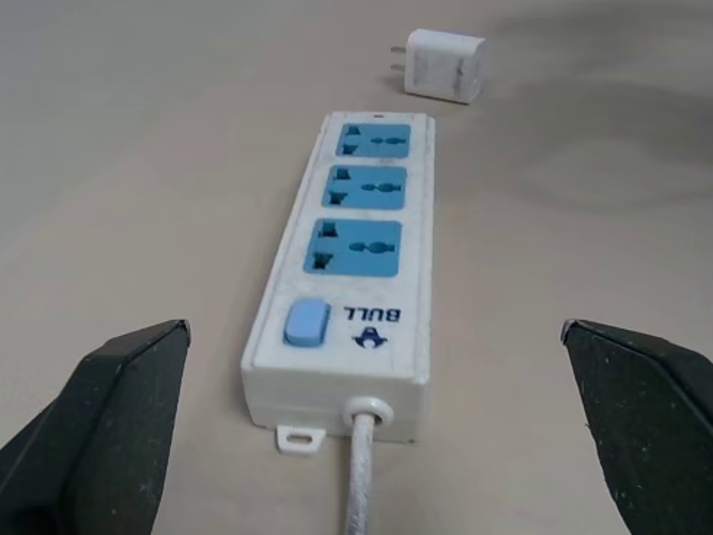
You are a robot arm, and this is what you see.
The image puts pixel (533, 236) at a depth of 25.6 centimeters.
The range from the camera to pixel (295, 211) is 21.8 centimeters.
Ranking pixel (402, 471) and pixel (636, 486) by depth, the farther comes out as pixel (402, 471).
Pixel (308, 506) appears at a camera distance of 16.4 centimeters.
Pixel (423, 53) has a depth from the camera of 34.0 centimeters.
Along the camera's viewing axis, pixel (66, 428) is 6.3 centimeters out.
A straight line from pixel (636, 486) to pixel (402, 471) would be 9.9 centimeters long.
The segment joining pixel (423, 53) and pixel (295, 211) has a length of 17.1 centimeters.
